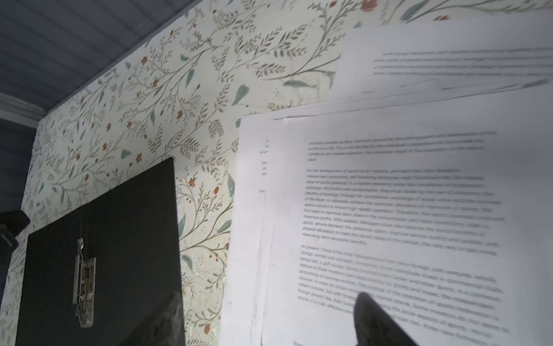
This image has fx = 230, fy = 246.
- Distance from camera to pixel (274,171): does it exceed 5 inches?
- Yes
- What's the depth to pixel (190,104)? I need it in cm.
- ~34.9 centimeters
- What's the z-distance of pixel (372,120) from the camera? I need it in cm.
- ~21.9 centimeters
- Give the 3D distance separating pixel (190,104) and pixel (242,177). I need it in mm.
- ~159 millimeters
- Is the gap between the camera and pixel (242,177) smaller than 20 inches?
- Yes
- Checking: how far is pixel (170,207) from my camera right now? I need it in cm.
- ~32.0 centimeters
